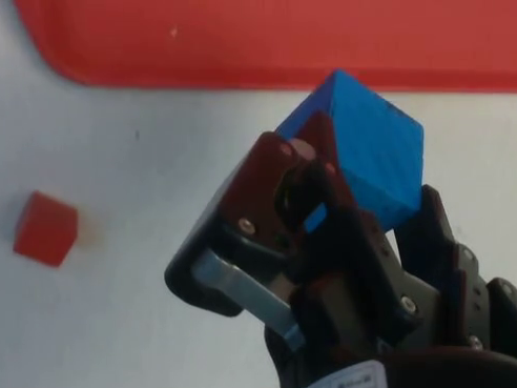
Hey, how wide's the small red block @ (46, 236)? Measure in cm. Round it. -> 3 cm.
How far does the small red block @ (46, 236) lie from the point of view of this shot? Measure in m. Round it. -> 0.38 m.
